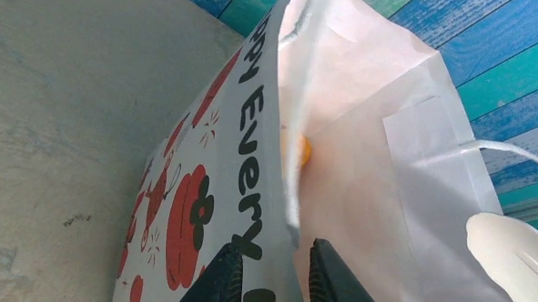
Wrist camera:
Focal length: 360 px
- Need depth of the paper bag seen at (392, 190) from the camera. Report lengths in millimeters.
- Approximately 230 mm
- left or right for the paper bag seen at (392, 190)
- Right
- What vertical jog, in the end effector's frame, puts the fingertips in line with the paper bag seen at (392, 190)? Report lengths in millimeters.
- Down 63 mm
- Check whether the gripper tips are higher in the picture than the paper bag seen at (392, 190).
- No
